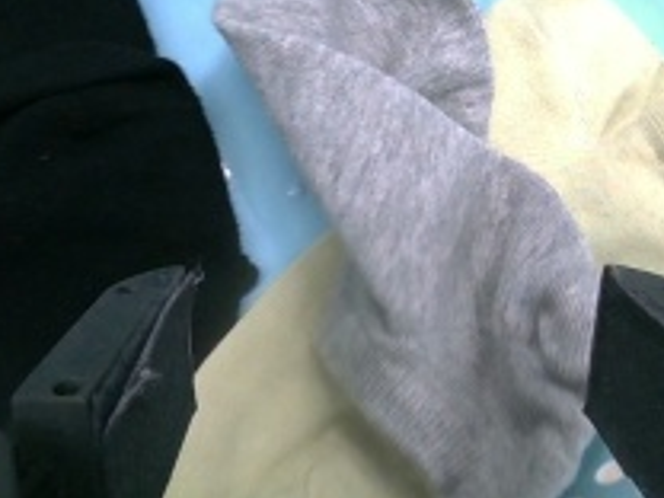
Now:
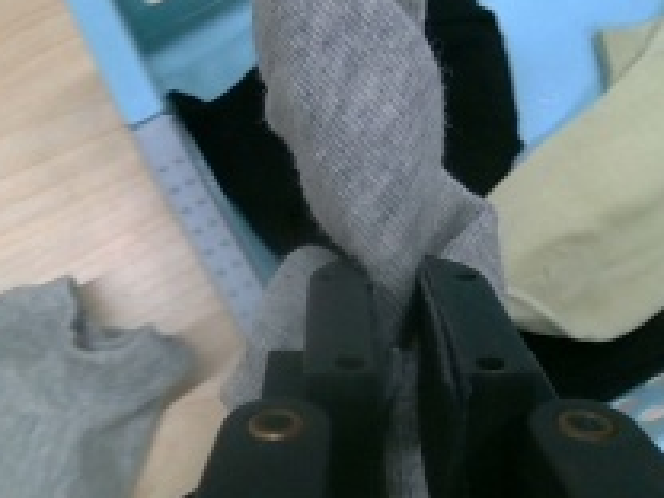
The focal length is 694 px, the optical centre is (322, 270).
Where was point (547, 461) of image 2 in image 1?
on the gripper
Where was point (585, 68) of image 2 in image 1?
hidden
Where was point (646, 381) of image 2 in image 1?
out of view
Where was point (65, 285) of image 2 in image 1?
out of view
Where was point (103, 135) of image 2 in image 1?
out of view
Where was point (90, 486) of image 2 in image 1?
out of view
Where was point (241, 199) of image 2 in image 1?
out of view
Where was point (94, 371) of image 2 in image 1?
out of view
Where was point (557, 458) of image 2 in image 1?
on the gripper
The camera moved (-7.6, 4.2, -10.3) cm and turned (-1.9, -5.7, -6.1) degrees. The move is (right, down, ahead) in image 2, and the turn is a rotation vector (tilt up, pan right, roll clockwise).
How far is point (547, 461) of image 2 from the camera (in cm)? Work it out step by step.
Match in image 1: it moves with the camera, so can't triangulate
Depth by eye ≈ 6.5 cm
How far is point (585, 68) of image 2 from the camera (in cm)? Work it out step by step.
Match in image 1: hidden, so can't triangulate
Depth by eye ≈ 28.0 cm
